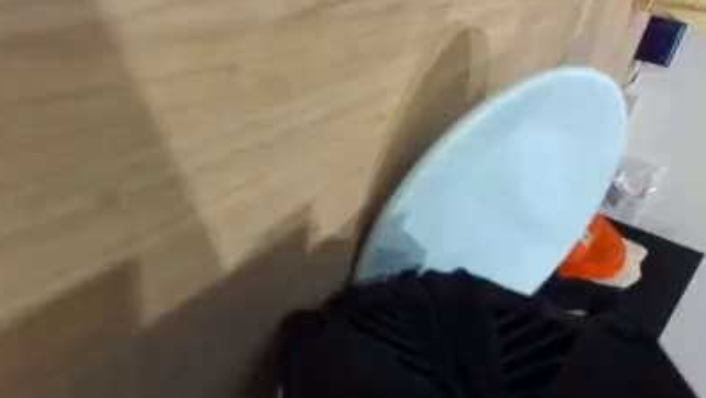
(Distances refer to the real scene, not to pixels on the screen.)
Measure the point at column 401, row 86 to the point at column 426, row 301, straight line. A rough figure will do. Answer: 6cm
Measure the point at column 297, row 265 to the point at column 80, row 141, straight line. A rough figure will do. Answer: 8cm
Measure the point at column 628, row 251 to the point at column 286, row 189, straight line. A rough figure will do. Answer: 187cm
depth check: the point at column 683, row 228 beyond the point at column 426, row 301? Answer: yes
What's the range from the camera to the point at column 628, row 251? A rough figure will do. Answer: 184cm
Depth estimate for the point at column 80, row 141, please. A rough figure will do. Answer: 7cm
